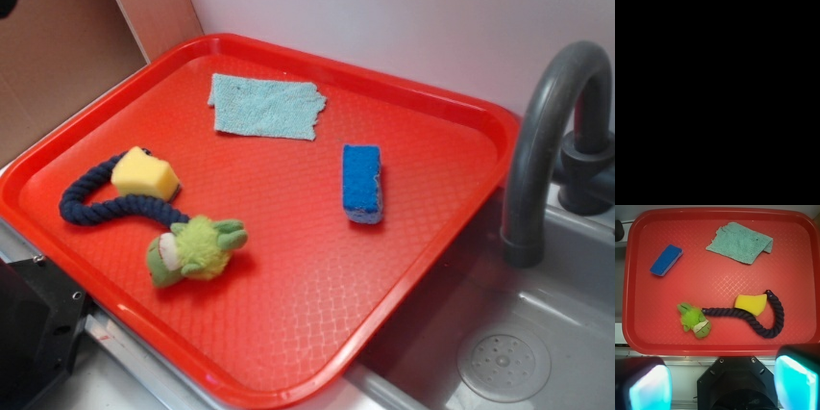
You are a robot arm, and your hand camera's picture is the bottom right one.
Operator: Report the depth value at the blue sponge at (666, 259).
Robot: 27.3 cm.
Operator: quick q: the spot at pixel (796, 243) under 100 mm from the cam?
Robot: No.
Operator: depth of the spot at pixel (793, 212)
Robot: 28.5 cm.
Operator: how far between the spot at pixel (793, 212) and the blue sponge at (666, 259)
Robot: 28.8 cm.
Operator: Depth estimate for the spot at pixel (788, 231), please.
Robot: 29.4 cm.
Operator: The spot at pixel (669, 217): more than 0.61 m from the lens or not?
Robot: No.
